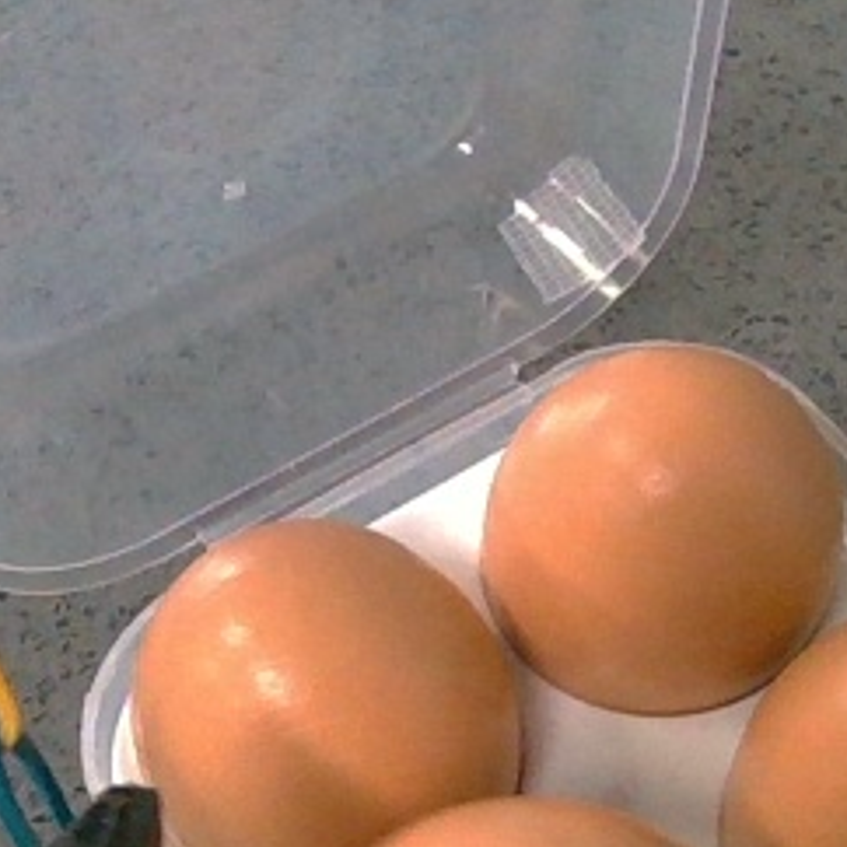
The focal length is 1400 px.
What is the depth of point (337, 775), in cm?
13.1
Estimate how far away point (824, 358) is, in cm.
22.7
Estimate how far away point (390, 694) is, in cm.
13.5
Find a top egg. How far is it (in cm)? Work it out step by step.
Position in the image: (663, 530)
Endpoints: (531, 664), (795, 399)
Apparent size = sqrt((795 - 531)^2 + (664 - 399)^2) = 374 px
True size: about 4.2 cm
Distance from the camera = focal length * true size / apparent size = 1400 * 4.2 / 374 = 15.7 cm
